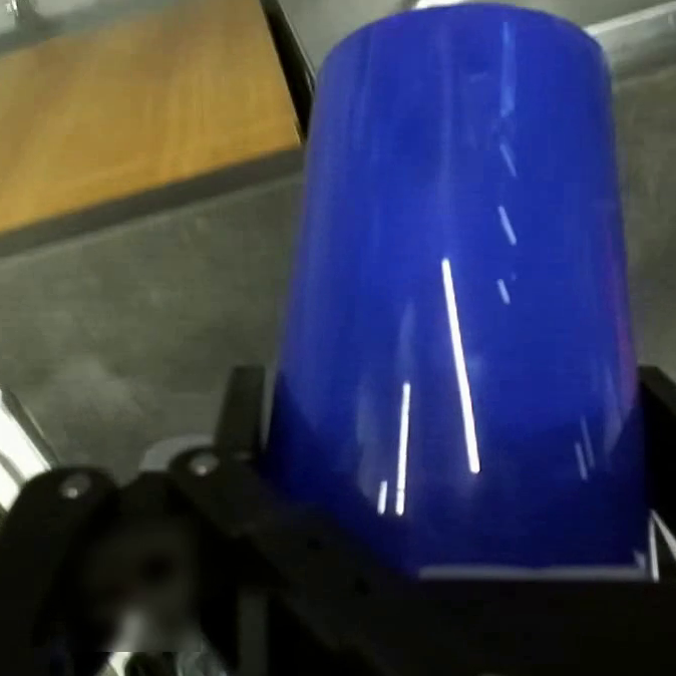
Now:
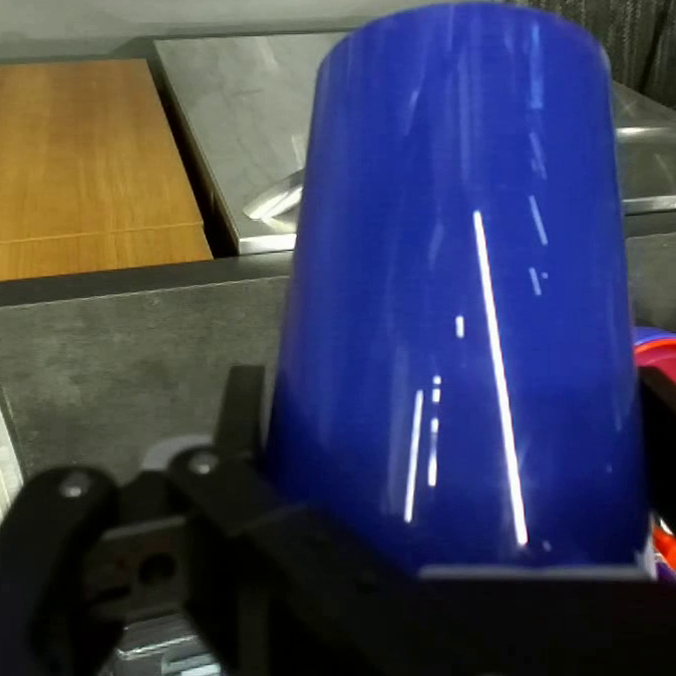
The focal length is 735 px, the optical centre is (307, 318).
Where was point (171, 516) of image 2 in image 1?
on the gripper
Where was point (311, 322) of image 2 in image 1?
moved
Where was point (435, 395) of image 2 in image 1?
moved
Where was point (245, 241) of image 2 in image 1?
hidden
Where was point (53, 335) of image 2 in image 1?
[61, 306]
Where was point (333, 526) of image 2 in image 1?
on the gripper
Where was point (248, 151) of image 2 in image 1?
[355, 9]
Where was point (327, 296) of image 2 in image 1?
moved
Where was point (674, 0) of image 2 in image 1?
out of view
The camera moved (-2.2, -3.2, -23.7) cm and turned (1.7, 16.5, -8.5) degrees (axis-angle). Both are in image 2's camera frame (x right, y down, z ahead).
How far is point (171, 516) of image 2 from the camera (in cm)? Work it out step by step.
In image 1: it moves with the camera, so can't triangulate
Depth ≈ 11.3 cm
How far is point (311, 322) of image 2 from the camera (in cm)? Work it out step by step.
In image 1: it moved, so can't triangulate
Depth ≈ 14.0 cm
